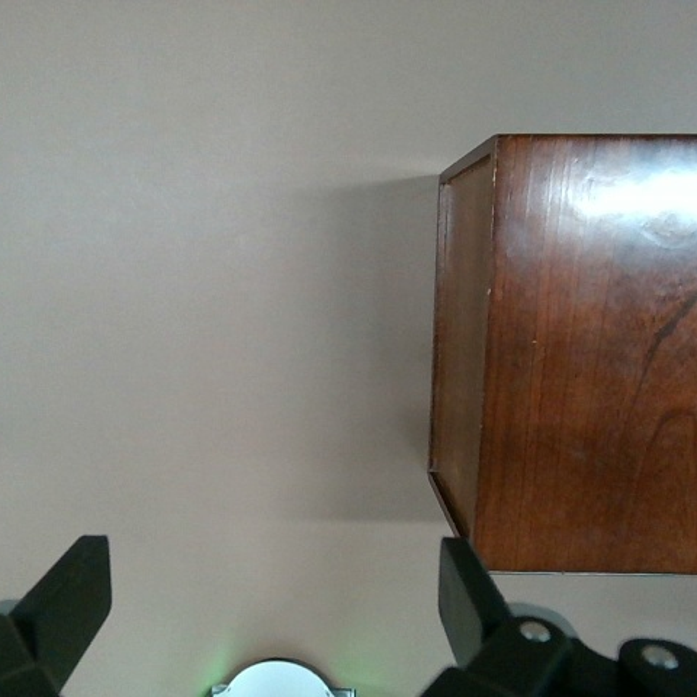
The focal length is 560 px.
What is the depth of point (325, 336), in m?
0.645
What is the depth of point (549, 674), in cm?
9.4
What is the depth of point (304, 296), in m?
0.639
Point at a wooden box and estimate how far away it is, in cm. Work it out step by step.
Pixel: (600, 410)
Endpoints: (599, 137), (599, 571)
Size in the image = 571 − 137 = 434 px
True size ≈ 33.9 cm
Depth = focal length × true size ÷ size in the image = 560 × 33.9 ÷ 434 = 43.7 cm
